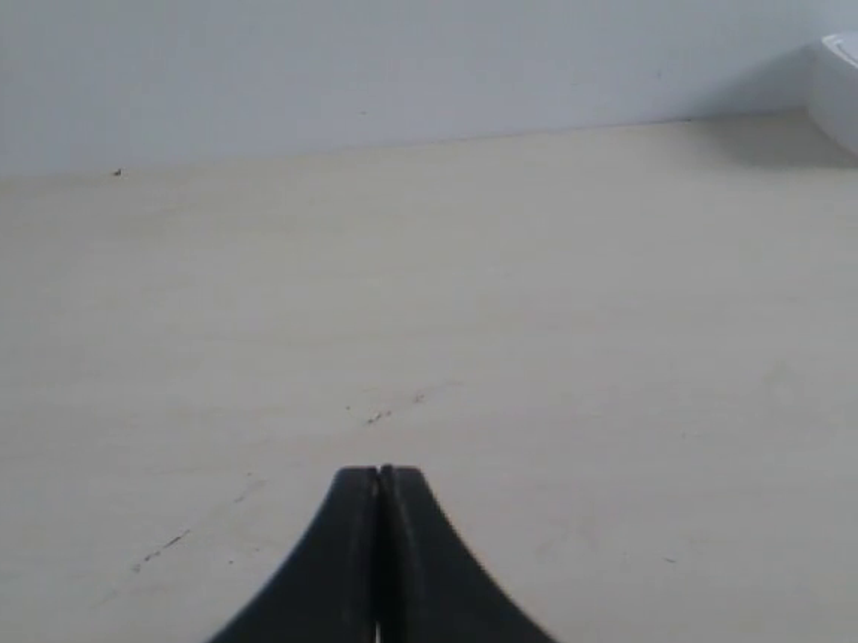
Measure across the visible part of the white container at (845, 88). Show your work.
Real span ~ 8.5 cm
Edges: (832, 35), (832, 139)
Apparent span = 139 - 35 = 104 px
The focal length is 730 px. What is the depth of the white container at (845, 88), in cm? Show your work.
Depth = focal length * real span / apparent span = 730 * 8.5 / 104 = 59.7 cm
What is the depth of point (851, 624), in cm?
27.0
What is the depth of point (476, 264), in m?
0.496
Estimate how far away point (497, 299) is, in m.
0.461
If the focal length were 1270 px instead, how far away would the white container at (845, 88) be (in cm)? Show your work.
Depth = focal length * real span / apparent span = 1270 * 8.5 / 104 = 103.8 cm
